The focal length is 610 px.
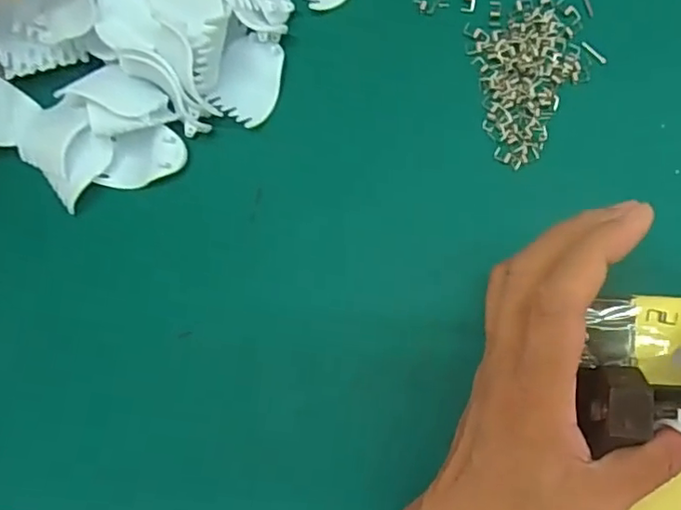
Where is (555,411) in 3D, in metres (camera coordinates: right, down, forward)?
(0.081, 0.059, 0.211)

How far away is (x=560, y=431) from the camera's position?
21.3 centimetres

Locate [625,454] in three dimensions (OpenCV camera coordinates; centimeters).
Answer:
(11.6, 8.1, 22.2)

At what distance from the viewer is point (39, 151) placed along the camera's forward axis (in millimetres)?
369

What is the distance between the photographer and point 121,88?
35.0cm

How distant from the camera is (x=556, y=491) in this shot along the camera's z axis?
0.217 metres

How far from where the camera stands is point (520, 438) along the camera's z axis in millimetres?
216

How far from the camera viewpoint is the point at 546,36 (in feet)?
1.001

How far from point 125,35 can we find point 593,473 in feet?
0.971

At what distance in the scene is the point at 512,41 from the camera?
0.310m

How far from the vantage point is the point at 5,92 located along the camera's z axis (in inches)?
14.31

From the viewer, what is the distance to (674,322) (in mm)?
257

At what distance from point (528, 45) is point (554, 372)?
179mm

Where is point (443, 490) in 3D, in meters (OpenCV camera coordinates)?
(0.045, 0.101, 0.247)
